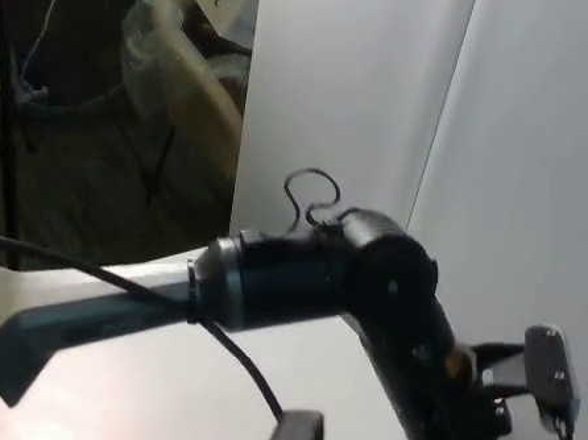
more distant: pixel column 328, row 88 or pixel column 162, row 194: pixel column 162, row 194
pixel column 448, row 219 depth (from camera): 939 mm
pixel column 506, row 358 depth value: 541 mm
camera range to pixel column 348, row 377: 1010 mm
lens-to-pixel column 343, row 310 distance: 440 mm
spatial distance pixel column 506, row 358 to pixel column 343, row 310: 162 mm
